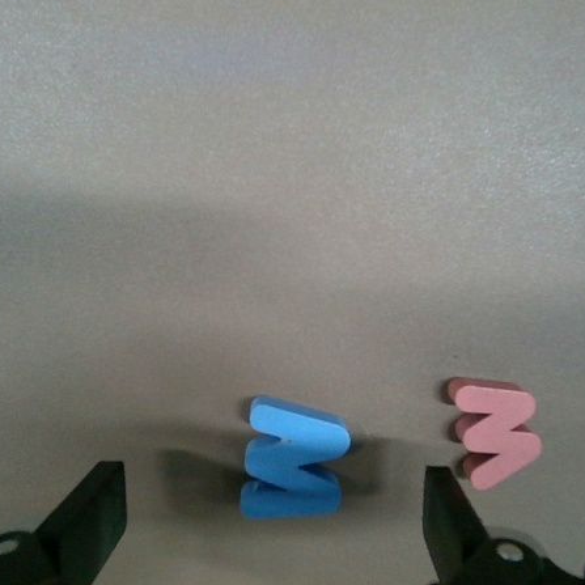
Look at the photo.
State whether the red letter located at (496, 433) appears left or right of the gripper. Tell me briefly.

Right, that's it.

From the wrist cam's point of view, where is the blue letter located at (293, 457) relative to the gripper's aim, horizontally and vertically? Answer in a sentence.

Move 0.2 inches to the right and 0.6 inches up to align with the blue letter located at (293, 457).

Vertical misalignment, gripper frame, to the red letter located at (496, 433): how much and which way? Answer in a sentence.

Offset is 0.8 inches up.

